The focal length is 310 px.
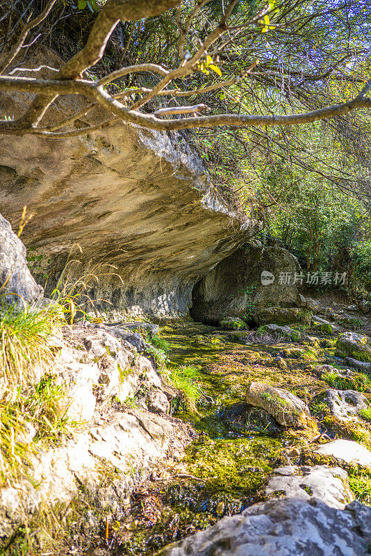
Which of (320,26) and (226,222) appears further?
(226,222)

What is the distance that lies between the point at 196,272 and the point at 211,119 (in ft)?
37.8

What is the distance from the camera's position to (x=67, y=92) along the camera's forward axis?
1.90 m

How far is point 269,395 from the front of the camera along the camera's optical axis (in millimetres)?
3555

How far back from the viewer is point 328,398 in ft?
12.7

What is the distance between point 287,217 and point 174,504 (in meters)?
10.6

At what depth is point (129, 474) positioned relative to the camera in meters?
2.31

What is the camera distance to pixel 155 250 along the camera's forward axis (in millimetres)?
9422

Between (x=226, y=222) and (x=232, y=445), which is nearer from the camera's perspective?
(x=232, y=445)

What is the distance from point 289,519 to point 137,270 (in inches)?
362

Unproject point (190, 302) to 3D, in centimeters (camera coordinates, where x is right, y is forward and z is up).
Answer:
(25, 1459, -118)

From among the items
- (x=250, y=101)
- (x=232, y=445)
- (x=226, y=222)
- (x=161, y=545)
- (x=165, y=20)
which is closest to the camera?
(x=161, y=545)

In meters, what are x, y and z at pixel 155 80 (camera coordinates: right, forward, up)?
(-0.45, 4.67, 3.02)

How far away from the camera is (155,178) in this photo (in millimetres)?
5664

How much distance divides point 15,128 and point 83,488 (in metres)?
2.56

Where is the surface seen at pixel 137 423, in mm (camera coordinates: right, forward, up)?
(-444, 2809, -1340)

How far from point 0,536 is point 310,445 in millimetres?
2584

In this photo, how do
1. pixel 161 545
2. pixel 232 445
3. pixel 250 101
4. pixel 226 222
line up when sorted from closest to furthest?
1. pixel 161 545
2. pixel 232 445
3. pixel 250 101
4. pixel 226 222

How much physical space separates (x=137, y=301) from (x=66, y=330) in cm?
767

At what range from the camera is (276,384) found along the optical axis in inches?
180

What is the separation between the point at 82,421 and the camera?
241cm

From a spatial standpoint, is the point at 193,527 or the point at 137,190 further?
the point at 137,190

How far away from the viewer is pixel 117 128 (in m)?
4.38
